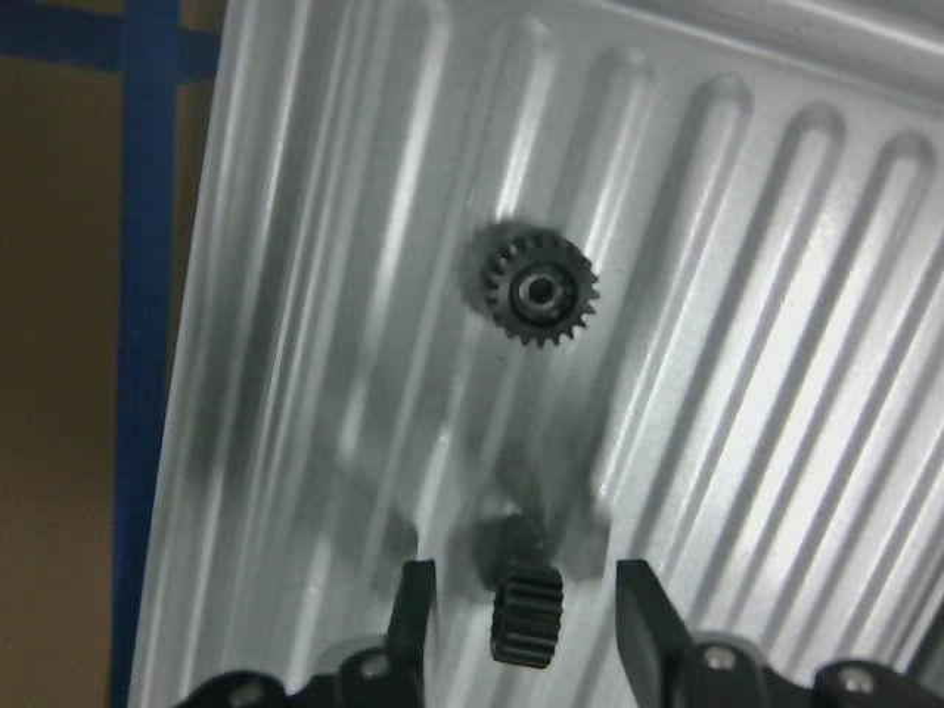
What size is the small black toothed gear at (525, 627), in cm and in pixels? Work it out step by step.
True size ~ 2.1 cm
Opposite edges: (521, 665), (532, 565)
Size in pixels = sqrt((532 - 521)**2 + (665 - 565)**2) = 101 px
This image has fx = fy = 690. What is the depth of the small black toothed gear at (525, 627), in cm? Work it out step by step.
Depth = focal length * true size / size in pixels = 690 * 2.1 / 101 = 14.3 cm
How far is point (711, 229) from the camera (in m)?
0.139
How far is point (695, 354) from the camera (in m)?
0.147
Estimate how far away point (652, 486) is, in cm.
15.5
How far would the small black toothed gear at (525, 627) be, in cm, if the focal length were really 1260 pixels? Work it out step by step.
Depth = focal length * true size / size in pixels = 1260 * 2.1 / 101 = 26.2 cm
